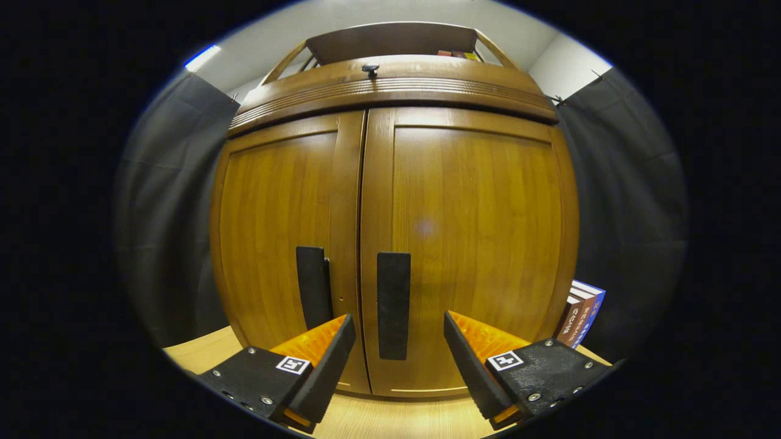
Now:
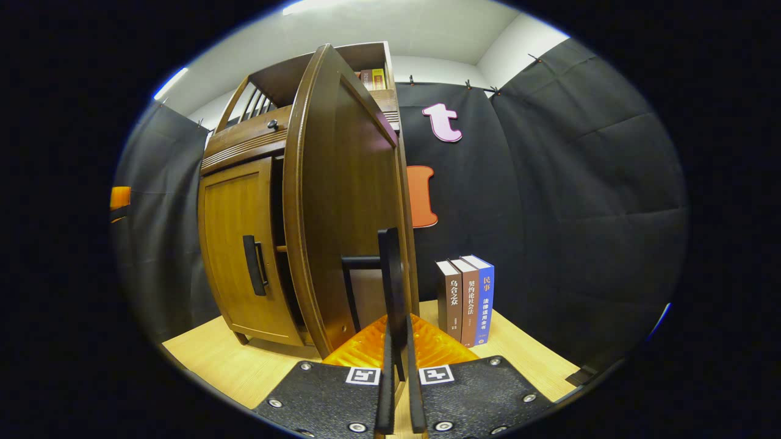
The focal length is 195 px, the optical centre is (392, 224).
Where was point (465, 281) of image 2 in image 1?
[583, 308]
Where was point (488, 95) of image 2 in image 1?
[554, 103]
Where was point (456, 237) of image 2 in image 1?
hidden
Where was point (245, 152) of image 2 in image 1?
[314, 101]
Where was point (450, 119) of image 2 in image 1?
hidden
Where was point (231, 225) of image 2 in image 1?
[268, 219]
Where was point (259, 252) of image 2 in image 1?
[324, 276]
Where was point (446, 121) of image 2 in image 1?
hidden
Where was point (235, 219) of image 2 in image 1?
[279, 209]
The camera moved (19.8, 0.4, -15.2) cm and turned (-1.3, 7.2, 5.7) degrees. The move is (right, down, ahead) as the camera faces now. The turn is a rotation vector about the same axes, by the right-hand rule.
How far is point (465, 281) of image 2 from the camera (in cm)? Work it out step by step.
In image 1: (583, 308)
Lens distortion: too large to triangulate
Depth by eye: about 40.6 cm
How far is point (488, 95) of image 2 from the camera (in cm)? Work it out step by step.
In image 1: (554, 103)
Lens distortion: too large to triangulate
Depth by eye: about 93.6 cm
